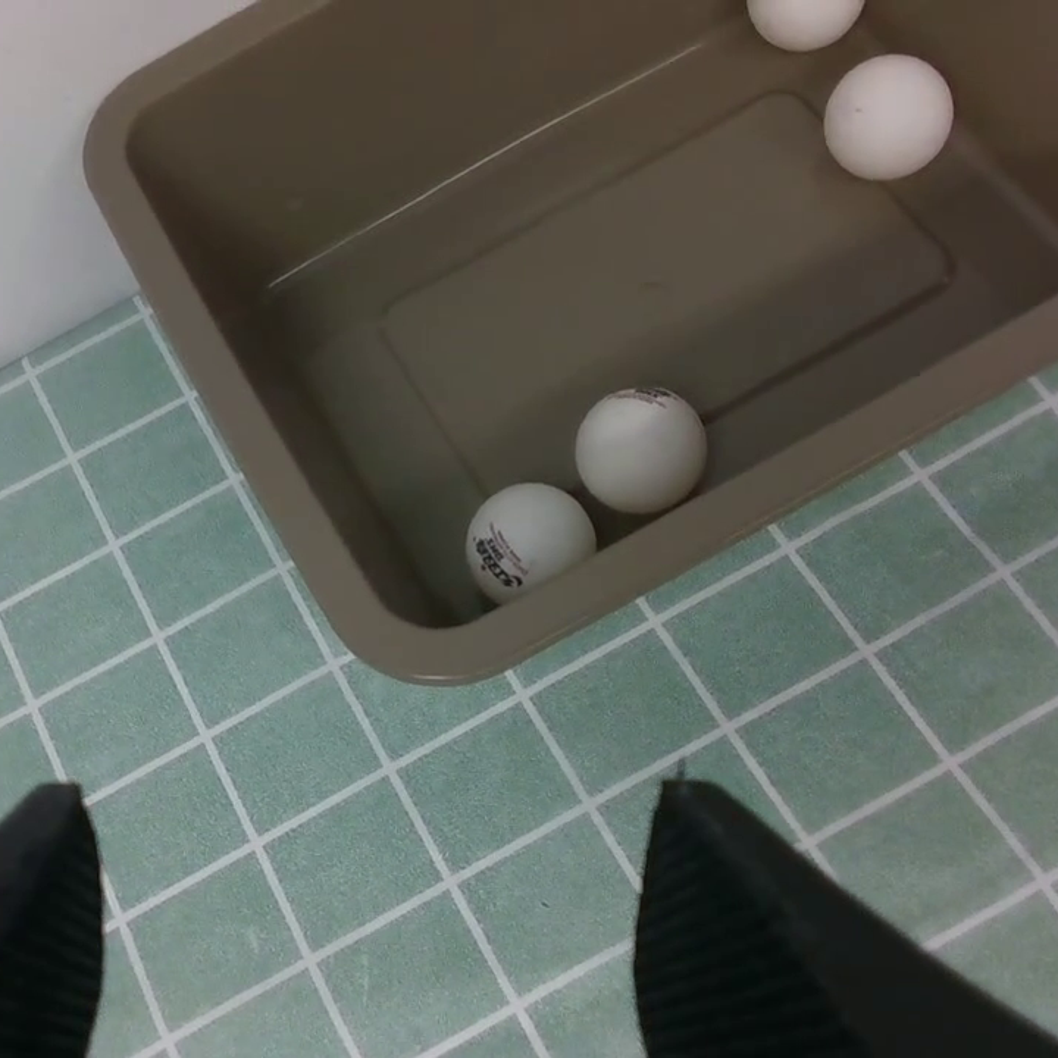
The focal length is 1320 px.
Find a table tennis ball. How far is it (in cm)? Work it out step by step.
Pixel: (642, 428)
Edge pixels: (575, 451), (706, 451)
Size in the image = 706 − 575 = 131 px
Real size ≈ 4.0 cm
Depth = focal length × real size / size in the image = 1320 × 4.0 / 131 = 40.3 cm
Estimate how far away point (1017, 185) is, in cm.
44.9
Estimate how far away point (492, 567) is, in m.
0.418
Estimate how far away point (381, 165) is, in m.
0.472
